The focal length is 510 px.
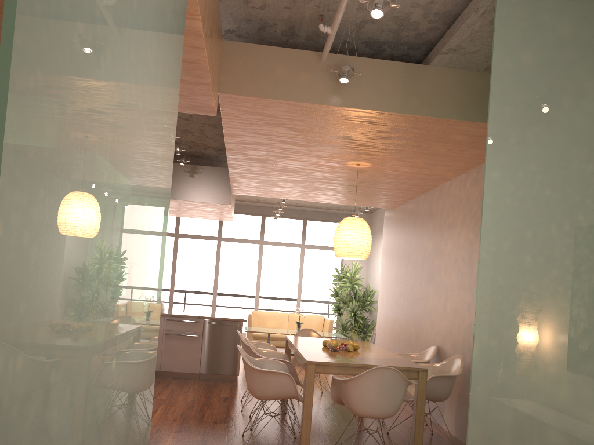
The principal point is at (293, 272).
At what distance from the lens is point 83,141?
89 centimetres

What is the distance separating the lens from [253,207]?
12425 millimetres

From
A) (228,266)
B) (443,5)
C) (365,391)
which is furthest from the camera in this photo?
(228,266)

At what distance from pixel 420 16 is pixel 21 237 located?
12.1 ft

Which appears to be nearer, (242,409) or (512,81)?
(512,81)

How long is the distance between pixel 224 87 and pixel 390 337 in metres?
5.09

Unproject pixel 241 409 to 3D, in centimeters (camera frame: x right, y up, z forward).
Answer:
(-58, -153, 569)

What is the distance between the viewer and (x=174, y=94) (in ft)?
5.96

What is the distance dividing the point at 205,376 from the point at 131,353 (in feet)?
19.6

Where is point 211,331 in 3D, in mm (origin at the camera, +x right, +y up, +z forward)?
(-1158, -843, 7239)

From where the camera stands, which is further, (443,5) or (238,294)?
(238,294)

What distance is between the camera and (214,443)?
4435 mm

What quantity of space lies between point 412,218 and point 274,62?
394 centimetres

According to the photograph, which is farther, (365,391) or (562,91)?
(365,391)

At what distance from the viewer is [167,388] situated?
6501 mm

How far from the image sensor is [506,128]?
2.89 metres

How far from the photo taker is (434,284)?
244 inches

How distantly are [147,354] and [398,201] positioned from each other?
6.33 metres

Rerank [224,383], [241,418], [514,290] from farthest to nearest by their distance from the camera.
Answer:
[224,383]
[241,418]
[514,290]

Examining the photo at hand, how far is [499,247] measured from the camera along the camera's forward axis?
2868 mm

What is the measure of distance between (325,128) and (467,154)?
1.44 meters

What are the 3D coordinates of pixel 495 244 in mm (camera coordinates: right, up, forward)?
(1130, 153, 2866)

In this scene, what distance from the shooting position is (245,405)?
5663 millimetres
